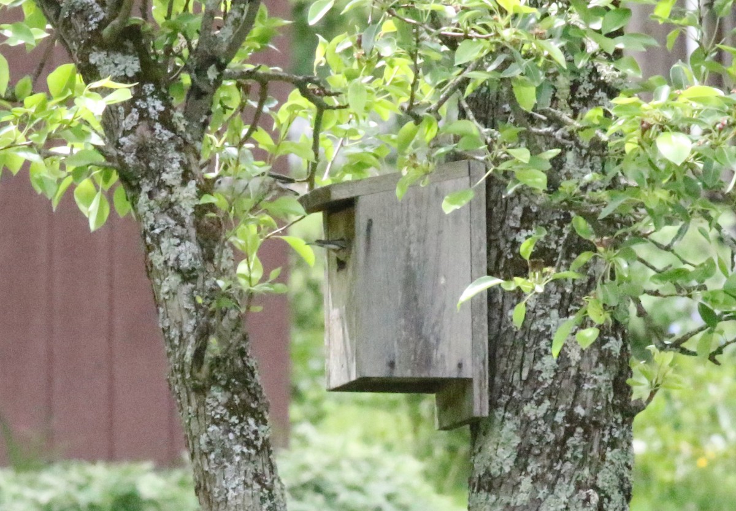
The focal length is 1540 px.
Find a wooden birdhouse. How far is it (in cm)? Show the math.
Pixel: (407, 289)
Edge pixels: (387, 175), (440, 429)
Apparent size = √((440 - 387)² + (429 - 175)²) = 259 px
Actual size ≈ 31.8 cm
Depth = focal length × actual size / apparent size = 1540 × 31.8 / 259 = 189.1 cm
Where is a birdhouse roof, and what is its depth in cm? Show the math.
Pixel: (371, 187)
Edge pixels: (300, 202), (471, 164)
Apparent size = √((471 - 300)² + (202 - 164)²) = 175 px
Actual size ≈ 21.5 cm
Depth = focal length × actual size / apparent size = 1540 × 21.5 / 175 = 189.2 cm
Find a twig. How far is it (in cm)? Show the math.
Pixel: (315, 148)
Edge pixels: (310, 191), (319, 106)
Apparent size = √((319 - 310)² + (191 - 106)²) = 85 px
Actual size ≈ 9.9 cm
Depth = focal length × actual size / apparent size = 1540 × 9.9 / 85 = 179.4 cm
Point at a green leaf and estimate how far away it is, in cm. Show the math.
Pixel: (478, 288)
Edge pixels: (457, 301), (497, 276)
Apparent size = √((497 - 457)² + (301 - 276)²) = 47 px
Actual size ≈ 4.5 cm
Depth = focal length × actual size / apparent size = 1540 × 4.5 / 47 = 147.4 cm
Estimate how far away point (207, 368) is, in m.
1.71
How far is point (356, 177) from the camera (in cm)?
194.5
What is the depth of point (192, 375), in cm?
172.1
